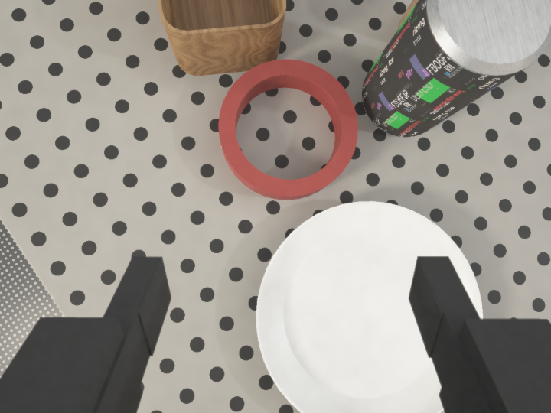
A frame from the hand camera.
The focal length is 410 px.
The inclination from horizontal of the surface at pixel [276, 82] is 90°.
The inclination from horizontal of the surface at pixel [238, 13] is 0°.
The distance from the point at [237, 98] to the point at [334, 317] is 17 centimeters.
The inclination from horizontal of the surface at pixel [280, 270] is 34°.
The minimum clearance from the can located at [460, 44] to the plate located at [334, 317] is 6 centimeters.
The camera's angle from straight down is 7°.
